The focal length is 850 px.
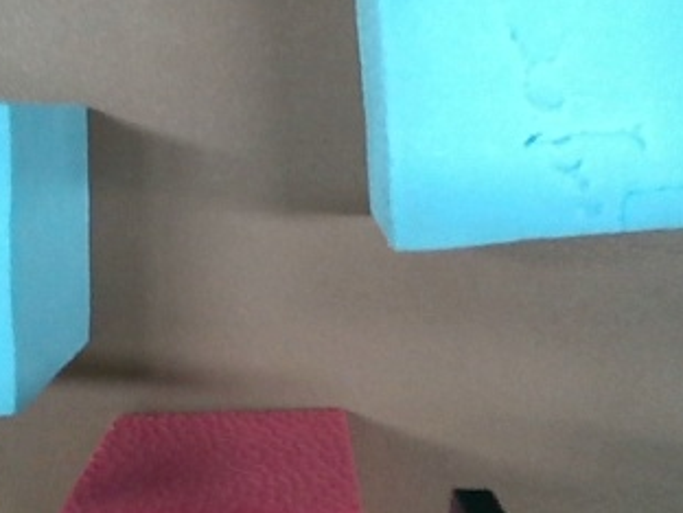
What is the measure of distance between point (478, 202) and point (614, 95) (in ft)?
0.10

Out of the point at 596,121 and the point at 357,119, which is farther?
the point at 357,119

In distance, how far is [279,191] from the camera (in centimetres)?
21.5

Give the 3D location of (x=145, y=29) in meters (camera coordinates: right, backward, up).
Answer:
(-0.049, -0.206, 0.057)

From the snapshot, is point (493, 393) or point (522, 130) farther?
point (493, 393)

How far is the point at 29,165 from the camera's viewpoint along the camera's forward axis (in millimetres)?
163

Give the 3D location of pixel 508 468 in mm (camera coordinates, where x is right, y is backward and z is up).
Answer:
(43, -230, -55)

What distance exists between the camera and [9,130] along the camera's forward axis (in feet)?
0.50

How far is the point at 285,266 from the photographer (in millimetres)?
218

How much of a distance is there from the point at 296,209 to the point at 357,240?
0.02 meters

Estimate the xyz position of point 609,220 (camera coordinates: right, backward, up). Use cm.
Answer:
(4.8, -16.0, 0.7)

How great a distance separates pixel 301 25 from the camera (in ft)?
0.68

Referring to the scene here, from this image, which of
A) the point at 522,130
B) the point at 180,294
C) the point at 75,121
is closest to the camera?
the point at 522,130

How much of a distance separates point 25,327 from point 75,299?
0.04 m

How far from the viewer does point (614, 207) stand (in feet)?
0.52

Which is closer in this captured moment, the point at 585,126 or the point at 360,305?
the point at 585,126

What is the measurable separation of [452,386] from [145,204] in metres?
0.09

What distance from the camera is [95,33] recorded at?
0.20 meters

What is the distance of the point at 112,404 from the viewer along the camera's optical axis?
22.2cm

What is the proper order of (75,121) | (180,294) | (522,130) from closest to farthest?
(522,130) → (75,121) → (180,294)

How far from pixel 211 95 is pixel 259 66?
14mm

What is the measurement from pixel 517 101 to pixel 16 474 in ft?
0.53

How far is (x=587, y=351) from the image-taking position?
8.90 inches
